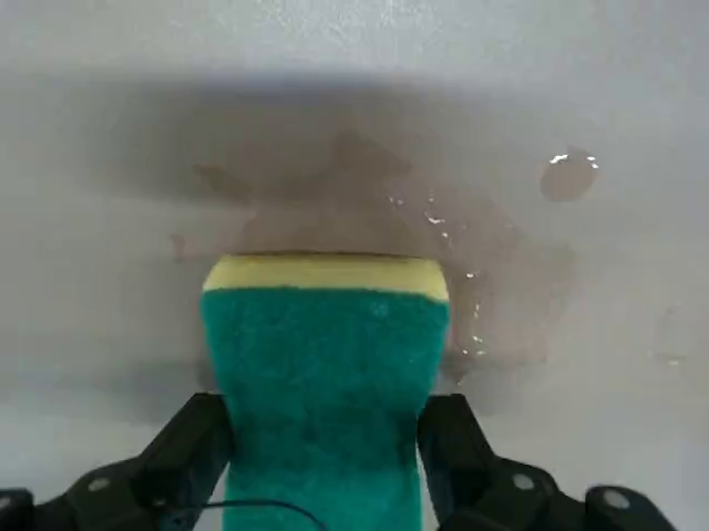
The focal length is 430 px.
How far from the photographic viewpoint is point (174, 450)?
10.4 centimetres

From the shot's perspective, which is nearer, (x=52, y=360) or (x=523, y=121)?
(x=523, y=121)

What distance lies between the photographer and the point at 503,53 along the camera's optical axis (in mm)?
118

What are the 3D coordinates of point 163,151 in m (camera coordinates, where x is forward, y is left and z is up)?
(0.124, 0.057, 0.035)

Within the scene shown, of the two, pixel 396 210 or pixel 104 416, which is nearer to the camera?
pixel 396 210

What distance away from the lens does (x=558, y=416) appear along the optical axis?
17.5 cm

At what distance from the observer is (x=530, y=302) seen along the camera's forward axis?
0.151 meters

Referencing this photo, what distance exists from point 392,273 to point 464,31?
0.069 metres

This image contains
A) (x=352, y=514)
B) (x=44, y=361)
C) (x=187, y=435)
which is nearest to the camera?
(x=187, y=435)

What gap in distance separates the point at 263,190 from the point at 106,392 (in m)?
0.100

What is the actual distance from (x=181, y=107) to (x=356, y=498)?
12.7 cm

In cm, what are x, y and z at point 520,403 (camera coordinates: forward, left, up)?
(17.1, -6.5, -5.3)

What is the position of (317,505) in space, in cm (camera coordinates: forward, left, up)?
(13.2, 1.3, -7.3)

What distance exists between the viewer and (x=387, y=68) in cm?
11.8

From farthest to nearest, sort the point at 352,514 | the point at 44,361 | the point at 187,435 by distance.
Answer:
the point at 44,361 → the point at 352,514 → the point at 187,435

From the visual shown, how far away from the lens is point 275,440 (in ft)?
0.414

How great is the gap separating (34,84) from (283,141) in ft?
0.223

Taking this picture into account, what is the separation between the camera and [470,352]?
159mm

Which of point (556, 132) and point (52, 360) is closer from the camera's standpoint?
point (556, 132)

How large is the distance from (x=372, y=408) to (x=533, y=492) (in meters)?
0.047

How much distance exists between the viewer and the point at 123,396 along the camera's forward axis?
0.161m

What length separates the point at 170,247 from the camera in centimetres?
13.7
